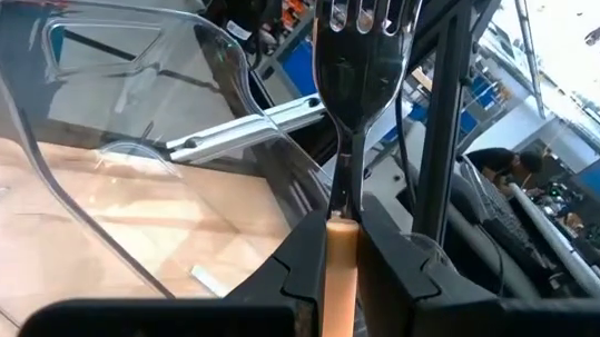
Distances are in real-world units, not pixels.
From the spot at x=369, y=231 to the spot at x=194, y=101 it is 23.1 centimeters.
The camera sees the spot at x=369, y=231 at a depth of 9.0 centimeters.
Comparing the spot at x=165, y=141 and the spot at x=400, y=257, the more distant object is the spot at x=165, y=141.
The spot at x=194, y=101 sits 28.6 centimeters from the camera.
